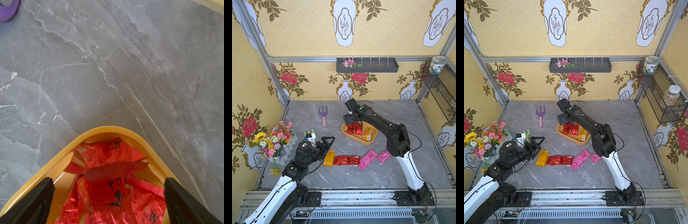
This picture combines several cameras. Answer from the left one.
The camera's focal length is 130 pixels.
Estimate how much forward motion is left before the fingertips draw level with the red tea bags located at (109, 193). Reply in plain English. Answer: To be level with the red tea bags located at (109, 193), the gripper must still advance 1.3 cm.
